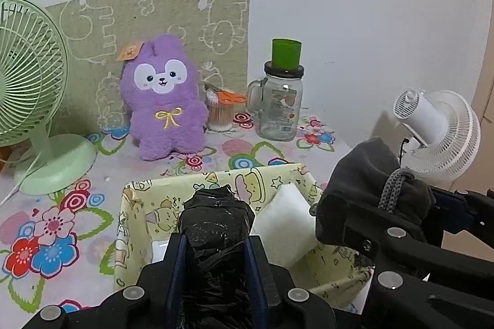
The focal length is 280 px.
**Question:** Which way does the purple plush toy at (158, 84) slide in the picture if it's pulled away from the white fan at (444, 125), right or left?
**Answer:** left

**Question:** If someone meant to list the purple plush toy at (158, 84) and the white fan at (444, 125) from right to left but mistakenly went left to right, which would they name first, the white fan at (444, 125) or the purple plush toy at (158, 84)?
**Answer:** the purple plush toy

